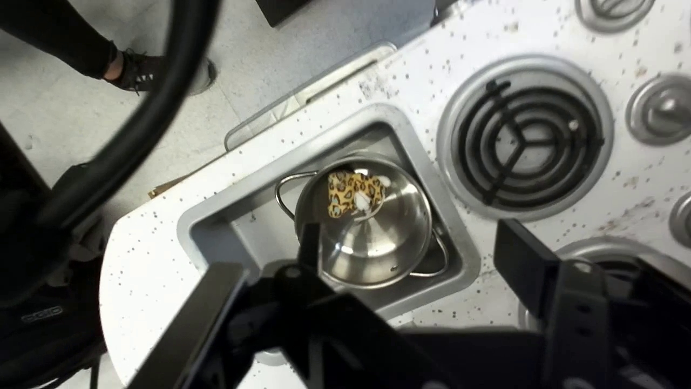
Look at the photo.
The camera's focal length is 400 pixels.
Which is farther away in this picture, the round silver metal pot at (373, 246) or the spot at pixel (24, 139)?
My answer is the spot at pixel (24, 139).
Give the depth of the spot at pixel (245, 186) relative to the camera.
The spot at pixel (245, 186) sits about 0.377 metres away.
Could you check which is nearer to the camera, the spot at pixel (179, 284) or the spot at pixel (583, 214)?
The spot at pixel (583, 214).
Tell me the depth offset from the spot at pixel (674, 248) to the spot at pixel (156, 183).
I'd say 0.719 metres.
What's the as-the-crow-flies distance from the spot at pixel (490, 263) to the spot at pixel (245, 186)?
About 0.238 metres, straight-line.
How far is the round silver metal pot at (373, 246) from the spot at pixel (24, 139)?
The distance is about 1.174 metres.
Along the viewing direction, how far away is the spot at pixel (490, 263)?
Roughly 0.361 metres.
